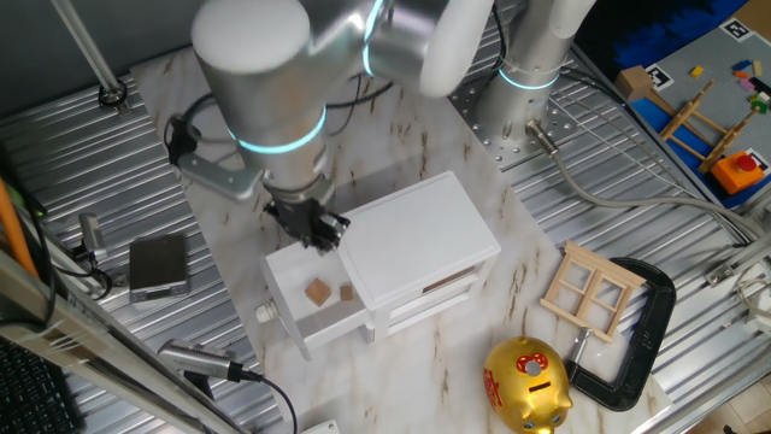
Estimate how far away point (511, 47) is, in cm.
102.8
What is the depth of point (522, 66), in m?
1.039
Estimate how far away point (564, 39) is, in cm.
97.7
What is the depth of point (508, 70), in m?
1.068
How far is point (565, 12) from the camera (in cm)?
89.7
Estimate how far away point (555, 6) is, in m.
0.891
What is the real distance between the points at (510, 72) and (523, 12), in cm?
12.6
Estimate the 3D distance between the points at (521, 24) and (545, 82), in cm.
13.8
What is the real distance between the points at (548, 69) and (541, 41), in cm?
7.7
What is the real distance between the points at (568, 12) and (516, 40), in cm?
12.4
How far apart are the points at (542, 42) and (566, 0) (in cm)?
10.9
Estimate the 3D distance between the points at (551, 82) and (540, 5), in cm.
20.2
